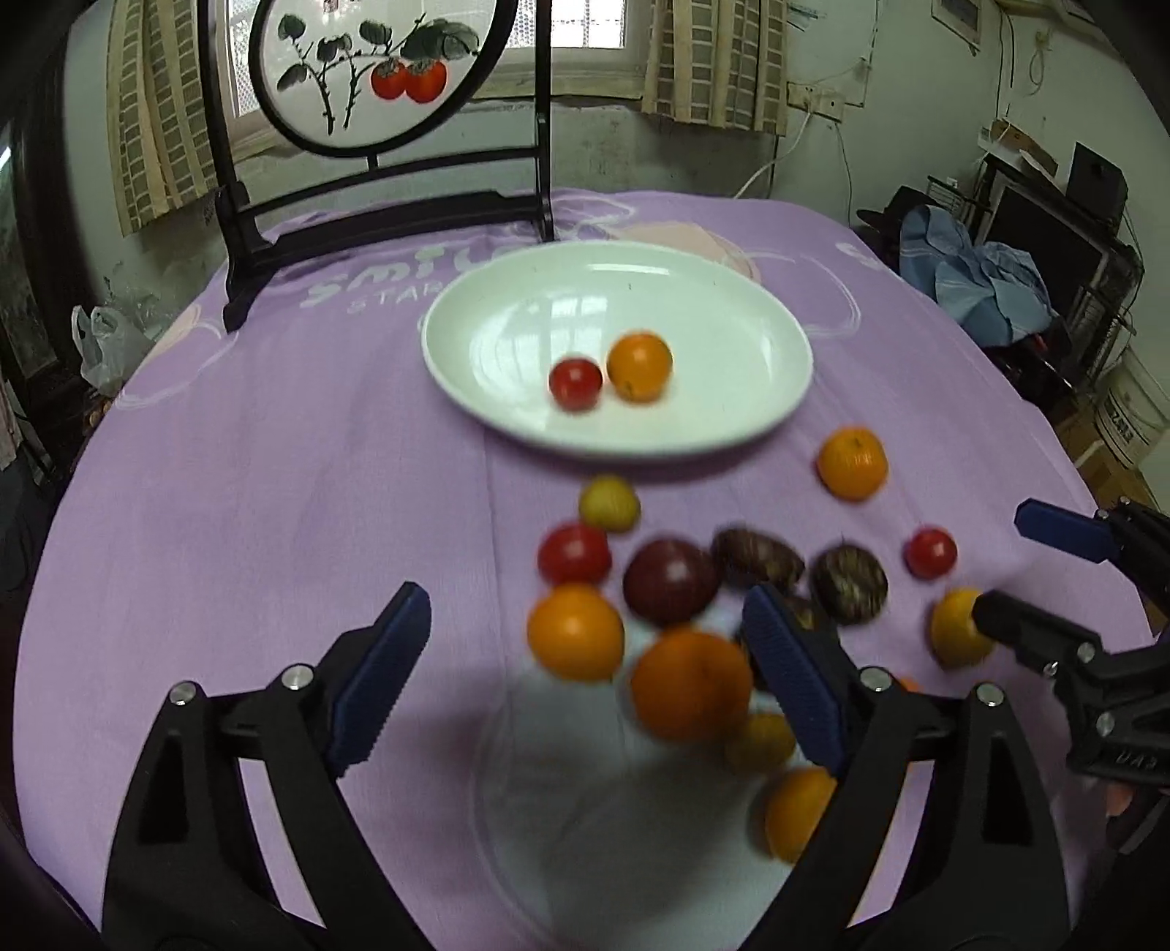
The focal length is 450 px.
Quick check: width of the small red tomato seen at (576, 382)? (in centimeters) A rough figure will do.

About 3 centimeters across.

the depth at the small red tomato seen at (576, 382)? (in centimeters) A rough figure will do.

It's 24 centimeters away.

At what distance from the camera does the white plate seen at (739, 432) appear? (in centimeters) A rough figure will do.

Around 20 centimeters.

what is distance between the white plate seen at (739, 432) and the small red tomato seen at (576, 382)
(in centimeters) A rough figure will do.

Roughly 9 centimeters in a straight line.

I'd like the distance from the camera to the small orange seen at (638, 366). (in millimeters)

Somewhere near 238 millimeters.

